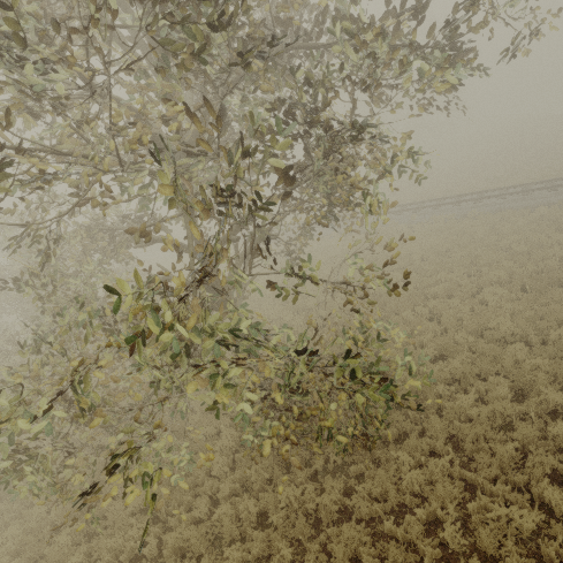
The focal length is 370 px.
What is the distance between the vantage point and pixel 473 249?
17587mm

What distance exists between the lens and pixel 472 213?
2256 centimetres

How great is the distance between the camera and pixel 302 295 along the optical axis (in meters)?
18.5

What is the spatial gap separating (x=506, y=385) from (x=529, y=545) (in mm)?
4095

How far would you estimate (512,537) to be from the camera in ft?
20.4

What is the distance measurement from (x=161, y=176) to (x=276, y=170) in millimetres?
2464

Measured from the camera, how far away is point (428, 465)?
7674 millimetres

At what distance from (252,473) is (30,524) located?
246 inches

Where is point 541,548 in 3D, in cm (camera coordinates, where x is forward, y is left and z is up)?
(579, -430, -444)

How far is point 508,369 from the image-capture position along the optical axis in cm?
986

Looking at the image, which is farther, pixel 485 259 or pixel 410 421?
pixel 485 259

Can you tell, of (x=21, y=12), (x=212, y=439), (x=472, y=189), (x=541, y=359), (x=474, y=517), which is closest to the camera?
(x=21, y=12)

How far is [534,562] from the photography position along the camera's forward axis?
566cm

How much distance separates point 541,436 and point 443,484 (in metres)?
2.73

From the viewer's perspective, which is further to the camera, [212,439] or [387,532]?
[212,439]

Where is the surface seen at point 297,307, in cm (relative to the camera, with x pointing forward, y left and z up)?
(1699, -72, -131)

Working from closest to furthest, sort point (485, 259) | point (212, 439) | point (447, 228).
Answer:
point (212, 439) < point (485, 259) < point (447, 228)

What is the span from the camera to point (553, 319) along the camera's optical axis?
11.3 m

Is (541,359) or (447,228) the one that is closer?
(541,359)

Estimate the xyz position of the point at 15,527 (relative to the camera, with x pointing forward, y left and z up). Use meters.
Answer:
(9.01, 7.05, -6.54)

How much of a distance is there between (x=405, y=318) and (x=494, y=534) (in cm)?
819

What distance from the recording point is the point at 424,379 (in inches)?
237

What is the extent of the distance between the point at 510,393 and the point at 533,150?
32.5 metres
